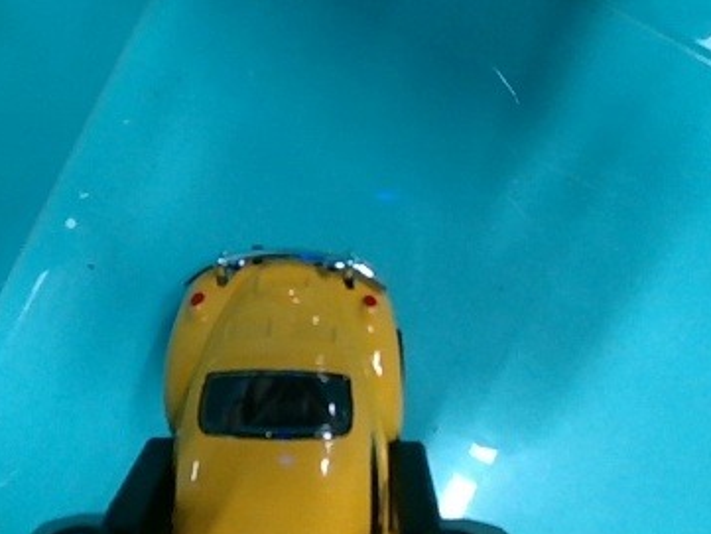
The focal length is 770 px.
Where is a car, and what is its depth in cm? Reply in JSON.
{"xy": [284, 381], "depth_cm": 13.5}
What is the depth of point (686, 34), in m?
0.156
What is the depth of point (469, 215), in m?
0.166
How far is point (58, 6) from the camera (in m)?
0.141
